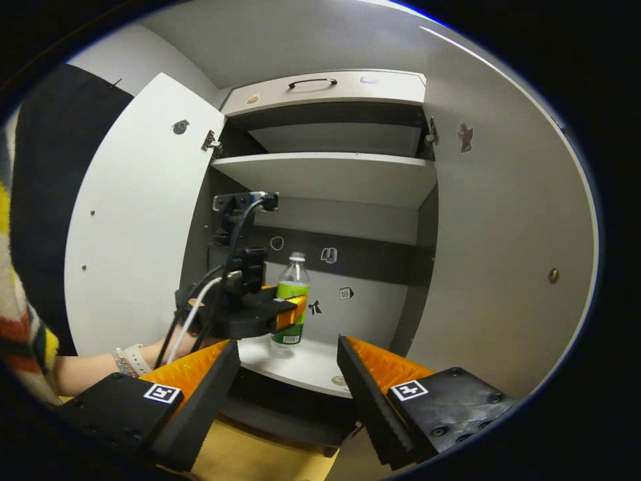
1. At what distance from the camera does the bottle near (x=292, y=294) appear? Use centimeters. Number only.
31.5
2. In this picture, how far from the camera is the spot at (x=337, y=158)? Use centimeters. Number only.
35.5
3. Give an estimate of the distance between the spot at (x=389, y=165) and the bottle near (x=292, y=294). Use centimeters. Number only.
29.6
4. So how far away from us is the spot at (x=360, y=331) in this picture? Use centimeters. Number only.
53.3
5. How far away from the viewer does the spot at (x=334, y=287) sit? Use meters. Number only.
0.572
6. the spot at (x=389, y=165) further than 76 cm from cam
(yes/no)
no
